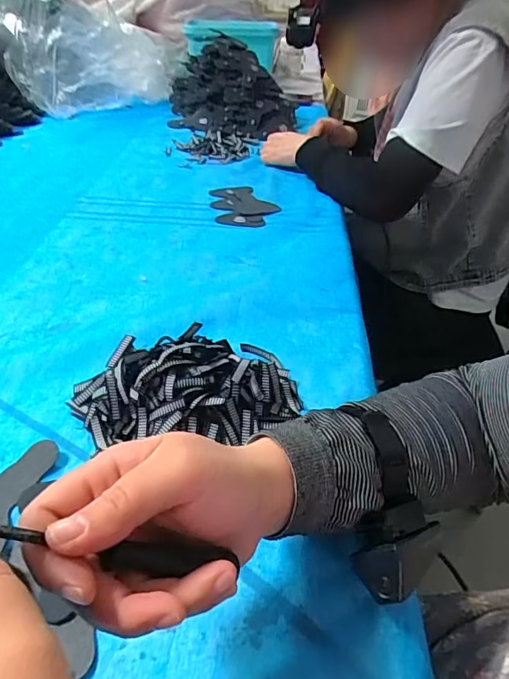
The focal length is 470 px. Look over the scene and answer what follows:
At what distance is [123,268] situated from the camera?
1.976 feet

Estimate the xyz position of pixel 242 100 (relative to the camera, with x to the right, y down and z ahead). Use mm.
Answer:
(-27, -552, 1089)

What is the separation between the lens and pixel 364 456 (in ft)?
0.908

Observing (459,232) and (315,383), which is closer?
(315,383)

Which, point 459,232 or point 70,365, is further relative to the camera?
point 459,232

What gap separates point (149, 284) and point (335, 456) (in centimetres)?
37.3

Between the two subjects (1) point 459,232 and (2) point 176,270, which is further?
(1) point 459,232

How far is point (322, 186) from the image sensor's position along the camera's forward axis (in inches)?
32.53

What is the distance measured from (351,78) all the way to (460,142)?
432 millimetres

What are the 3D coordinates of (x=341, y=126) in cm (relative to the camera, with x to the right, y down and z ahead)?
(18.4, -44.9, 99.6)

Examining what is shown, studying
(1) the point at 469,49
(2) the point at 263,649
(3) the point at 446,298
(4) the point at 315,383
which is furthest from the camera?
(3) the point at 446,298

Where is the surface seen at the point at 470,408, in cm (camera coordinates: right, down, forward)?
(16.2, 5.2, 35.4)

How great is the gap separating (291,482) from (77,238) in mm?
535

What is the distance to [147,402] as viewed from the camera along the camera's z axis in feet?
1.271

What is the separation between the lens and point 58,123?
1.167m

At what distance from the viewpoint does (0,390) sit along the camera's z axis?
0.426 meters

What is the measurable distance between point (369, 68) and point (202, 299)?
0.737 meters

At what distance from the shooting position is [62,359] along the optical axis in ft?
1.485

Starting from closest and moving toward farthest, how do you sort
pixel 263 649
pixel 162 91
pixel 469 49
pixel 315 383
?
pixel 263 649 < pixel 315 383 < pixel 469 49 < pixel 162 91

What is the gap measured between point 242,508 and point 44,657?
10.8cm

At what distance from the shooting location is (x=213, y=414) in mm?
381

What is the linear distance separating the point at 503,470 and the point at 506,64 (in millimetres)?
657

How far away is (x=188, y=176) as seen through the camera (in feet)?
2.879
